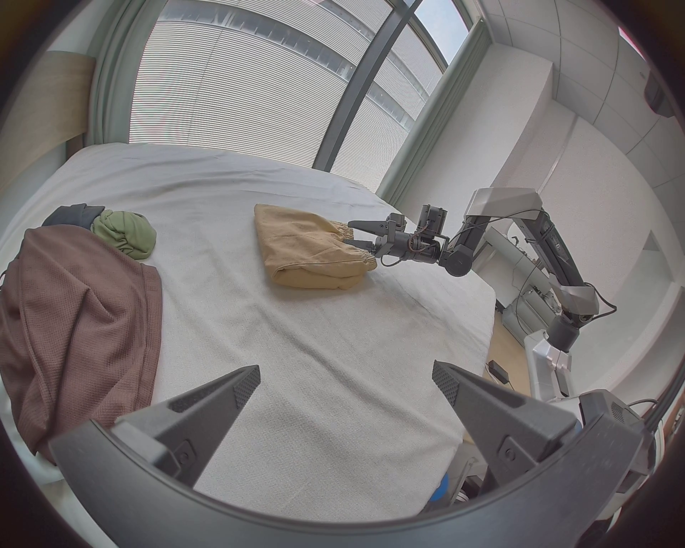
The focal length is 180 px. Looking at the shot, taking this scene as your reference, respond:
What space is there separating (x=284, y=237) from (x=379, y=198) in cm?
125.6

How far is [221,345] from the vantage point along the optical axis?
0.187 meters

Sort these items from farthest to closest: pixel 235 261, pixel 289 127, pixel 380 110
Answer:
pixel 380 110 > pixel 289 127 > pixel 235 261

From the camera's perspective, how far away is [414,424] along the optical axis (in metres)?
0.203

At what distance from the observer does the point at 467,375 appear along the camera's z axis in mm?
62

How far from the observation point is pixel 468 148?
145.6cm

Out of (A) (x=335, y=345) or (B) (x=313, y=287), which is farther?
(B) (x=313, y=287)

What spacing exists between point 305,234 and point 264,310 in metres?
0.168

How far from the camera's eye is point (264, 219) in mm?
365

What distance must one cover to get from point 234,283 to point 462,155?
2.294 metres

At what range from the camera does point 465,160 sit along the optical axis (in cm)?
152.2

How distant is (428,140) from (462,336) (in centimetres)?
202.1

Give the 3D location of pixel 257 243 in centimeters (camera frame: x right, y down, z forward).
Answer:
(-17.0, -6.2, 34.8)

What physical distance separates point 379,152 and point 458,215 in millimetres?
1056

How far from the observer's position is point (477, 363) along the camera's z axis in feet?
1.192

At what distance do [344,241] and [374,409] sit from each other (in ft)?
1.078

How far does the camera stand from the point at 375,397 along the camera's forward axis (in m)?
0.218

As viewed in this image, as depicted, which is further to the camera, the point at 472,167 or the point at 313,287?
the point at 472,167

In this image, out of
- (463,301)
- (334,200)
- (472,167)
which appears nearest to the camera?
(463,301)

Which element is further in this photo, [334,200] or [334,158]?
[334,158]

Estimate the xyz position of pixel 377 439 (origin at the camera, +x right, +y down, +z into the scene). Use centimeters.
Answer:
(4.2, 19.8, 17.3)

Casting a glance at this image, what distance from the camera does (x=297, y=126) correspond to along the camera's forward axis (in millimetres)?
1091

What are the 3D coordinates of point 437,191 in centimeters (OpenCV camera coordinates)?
(105.0, -92.2, 179.7)
